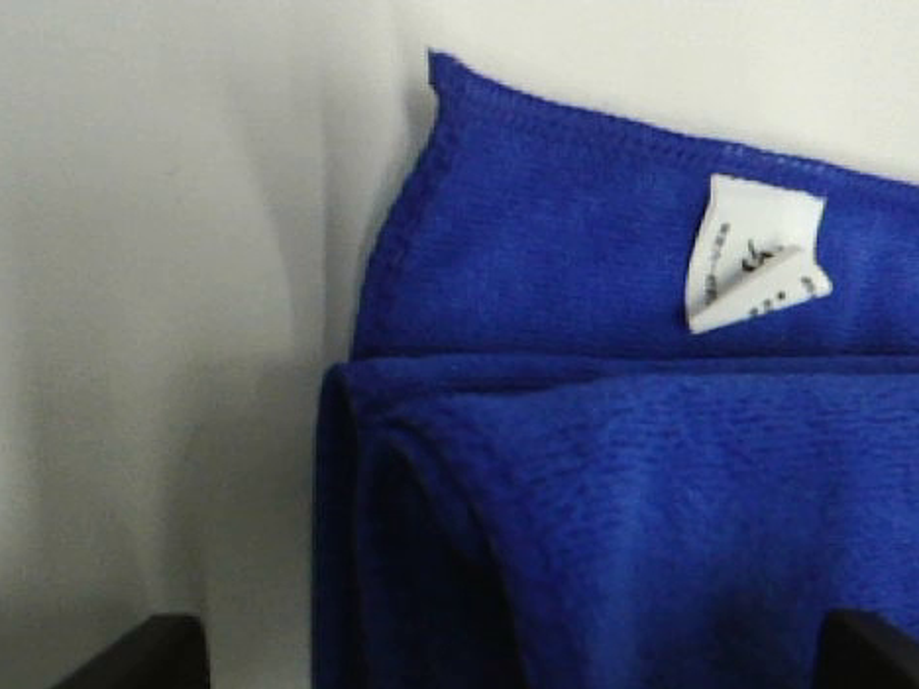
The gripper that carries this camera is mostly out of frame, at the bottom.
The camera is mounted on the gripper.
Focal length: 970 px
In the wrist view, how should the gripper be shifted to sit in line with the small white label at (753, 254) in millimetres? Number only. Count right and down as positive. -> (+42, -41)
